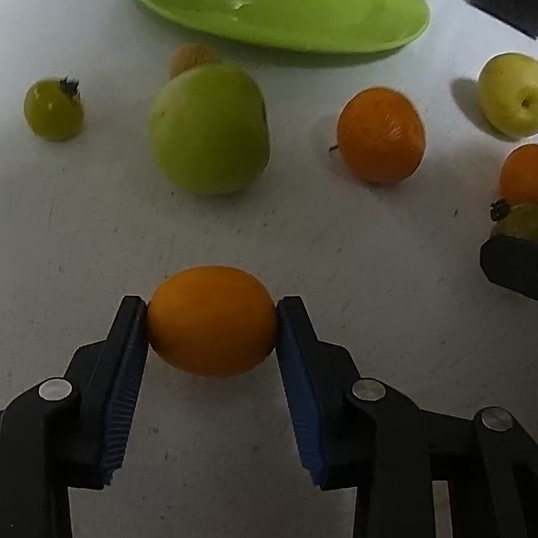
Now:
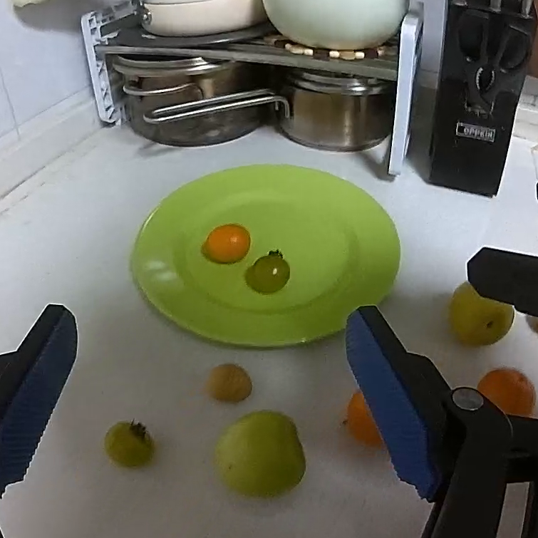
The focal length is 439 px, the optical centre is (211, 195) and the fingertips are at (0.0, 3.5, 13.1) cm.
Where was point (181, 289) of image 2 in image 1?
out of view
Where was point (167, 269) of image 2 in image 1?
out of view
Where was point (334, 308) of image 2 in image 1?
[345, 36]
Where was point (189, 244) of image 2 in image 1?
out of view
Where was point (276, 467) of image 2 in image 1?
[230, 126]
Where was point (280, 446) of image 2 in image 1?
[239, 98]
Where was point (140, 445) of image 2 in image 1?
[67, 105]
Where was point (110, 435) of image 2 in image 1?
[33, 93]
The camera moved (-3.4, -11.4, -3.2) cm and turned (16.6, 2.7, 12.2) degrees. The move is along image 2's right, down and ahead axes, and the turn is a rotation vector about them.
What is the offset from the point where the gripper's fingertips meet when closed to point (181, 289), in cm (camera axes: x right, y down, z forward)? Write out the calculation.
Same point in image 1: out of view, so can't triangulate
Depth by eye ~ 32.9 cm
Right of the camera ~ -2.3 cm
Down from the camera ~ 7.2 cm
Offset = (right, down, depth) - fingertips = (-2.3, 7.2, 32.9) - (0.0, 3.5, 13.1) = (-2.3, 3.7, 19.8) cm
Between the fingers? no
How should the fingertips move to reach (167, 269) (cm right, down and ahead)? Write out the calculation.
Same point in image 1: out of view, so can't triangulate
Depth by eye ~ 35.0 cm
Right of the camera = (x - centre x) * depth / focal length = (167 - 211) * 35.0 / 439 = -3.5 cm
Down from the camera = (y - centre y) * depth / focal length = (269 - 195) * 35.0 / 439 = 5.9 cm
Offset = (right, down, depth) - fingertips = (-3.5, 5.9, 35.0) - (0.0, 3.5, 13.1) = (-3.5, 2.4, 21.9) cm
Between the fingers? no
